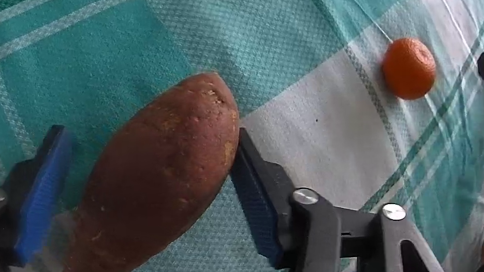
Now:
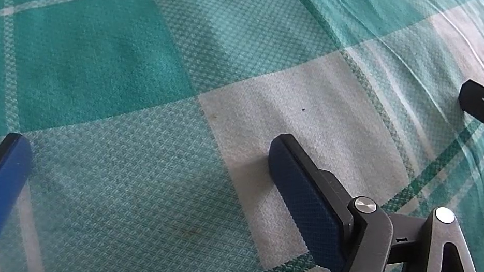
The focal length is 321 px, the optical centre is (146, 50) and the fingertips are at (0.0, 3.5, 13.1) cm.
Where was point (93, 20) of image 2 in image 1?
[96, 58]
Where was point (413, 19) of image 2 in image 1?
out of view
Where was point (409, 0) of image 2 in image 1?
out of view
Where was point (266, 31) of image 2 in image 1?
[278, 36]
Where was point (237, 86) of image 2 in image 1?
[261, 111]
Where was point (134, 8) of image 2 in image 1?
[138, 32]
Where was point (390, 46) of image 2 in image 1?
[384, 31]
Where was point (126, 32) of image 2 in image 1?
[139, 70]
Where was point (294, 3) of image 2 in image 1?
out of view
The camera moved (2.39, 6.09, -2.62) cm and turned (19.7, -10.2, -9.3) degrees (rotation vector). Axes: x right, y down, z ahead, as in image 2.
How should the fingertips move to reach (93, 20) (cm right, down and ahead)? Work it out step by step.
Same point in image 1: (96, 58)
Lens distortion: small
Corrected for the turn = (96, 58) rotated by (-19.7, 10.2, 9.3) degrees = (142, 169)
Parallax in y = 169 - 20 = 149 px
Pixels from centre = 169 - 50 = 119 px
Depth = (focal length * move down - pixels from centre * move ahead) / parallax = (321 * 6.09 - 119 * (-2.62)) / 149 = (1954.89 - (-311.78)) / 149 = 2266.67 / 149 = 15.2 cm
Right of the camera = (x - centre x) * depth / focal length = (93 - 146) * 15.2 / 321 = -2.5 cm
Down from the camera = (y - centre y) * depth / focal length = (20 - 50) * 15.2 / 321 = -1.4 cm
From the fingertips = (right, down, depth) - fingertips = (-2.5, -1.4, 15.2) - (0.0, 3.5, 13.1) = (-2.5, -4.9, 2.1) cm
Between the fingers? no
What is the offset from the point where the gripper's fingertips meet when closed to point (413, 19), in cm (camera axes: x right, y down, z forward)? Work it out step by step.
Same point in image 1: out of view, so can't triangulate
Depth ~ 15.5 cm
Right of the camera ~ 17.5 cm
Down from the camera ~ -2.0 cm
From the fingertips = (right, down, depth) - fingertips = (17.5, -2.0, 15.5) - (0.0, 3.5, 13.1) = (17.5, -5.5, 2.4) cm
Between the fingers? no
